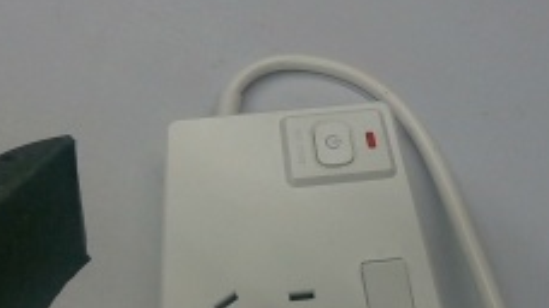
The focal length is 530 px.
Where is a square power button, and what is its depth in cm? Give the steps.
Location: (338, 150)
Opposite edges: (284, 153), (392, 141)
Apparent span = √((392 - 284)² + (153 - 141)²) = 109 px
Actual span ≈ 3.9 cm
Distance = focal length × actual span / apparent span = 530 × 3.9 / 109 = 19.0 cm
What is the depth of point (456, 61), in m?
0.242
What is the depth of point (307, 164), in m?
0.183
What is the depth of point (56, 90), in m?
0.235
